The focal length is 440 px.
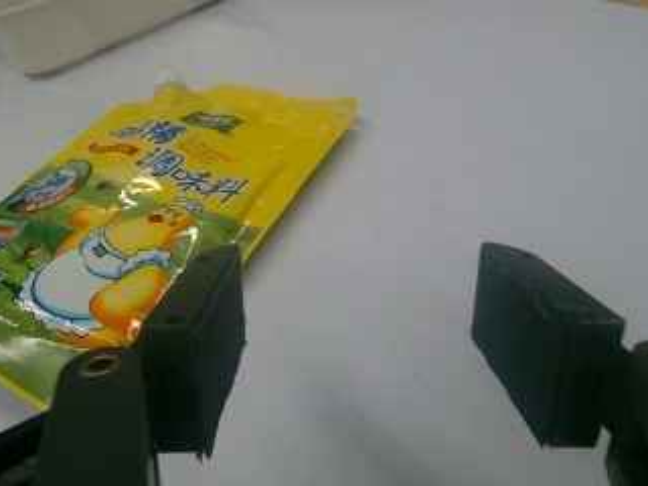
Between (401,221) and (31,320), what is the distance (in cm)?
15.5

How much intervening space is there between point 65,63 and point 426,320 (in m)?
0.35

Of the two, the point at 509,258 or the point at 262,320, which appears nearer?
the point at 509,258

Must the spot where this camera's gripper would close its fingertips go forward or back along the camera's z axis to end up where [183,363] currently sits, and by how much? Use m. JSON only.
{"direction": "back", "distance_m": 0.046}

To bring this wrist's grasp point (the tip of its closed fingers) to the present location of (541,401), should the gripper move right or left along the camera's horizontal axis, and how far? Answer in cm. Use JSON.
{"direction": "right", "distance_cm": 2.8}

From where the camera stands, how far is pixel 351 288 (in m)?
0.18

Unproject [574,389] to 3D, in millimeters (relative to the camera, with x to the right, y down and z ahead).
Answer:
(40, 23, 70)

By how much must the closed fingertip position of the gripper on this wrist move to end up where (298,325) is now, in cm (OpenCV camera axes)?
(-1.8, 2.5, 5.9)

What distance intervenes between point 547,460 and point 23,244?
0.701ft

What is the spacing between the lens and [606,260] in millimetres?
174

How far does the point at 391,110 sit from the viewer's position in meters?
0.26

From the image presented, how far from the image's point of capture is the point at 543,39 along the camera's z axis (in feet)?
0.97

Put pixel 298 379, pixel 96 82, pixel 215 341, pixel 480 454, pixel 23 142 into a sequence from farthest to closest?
pixel 96 82, pixel 23 142, pixel 298 379, pixel 480 454, pixel 215 341

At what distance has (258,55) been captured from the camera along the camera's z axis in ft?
1.08

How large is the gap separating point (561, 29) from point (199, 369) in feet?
1.13

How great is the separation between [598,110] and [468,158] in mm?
82

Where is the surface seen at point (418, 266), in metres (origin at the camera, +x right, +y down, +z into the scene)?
(0.039, 0.010, 0.183)

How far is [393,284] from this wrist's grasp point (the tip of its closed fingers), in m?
0.07

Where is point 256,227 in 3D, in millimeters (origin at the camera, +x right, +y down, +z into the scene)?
(-30, -7, 194)

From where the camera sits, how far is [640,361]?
0.207 feet

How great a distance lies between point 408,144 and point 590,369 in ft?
0.60

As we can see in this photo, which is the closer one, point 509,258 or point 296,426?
point 509,258

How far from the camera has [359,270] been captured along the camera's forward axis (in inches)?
7.32

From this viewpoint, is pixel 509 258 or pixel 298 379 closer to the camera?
pixel 509 258

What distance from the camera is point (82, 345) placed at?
159 millimetres

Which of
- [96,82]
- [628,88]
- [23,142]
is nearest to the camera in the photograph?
[628,88]

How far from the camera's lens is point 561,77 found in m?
0.26
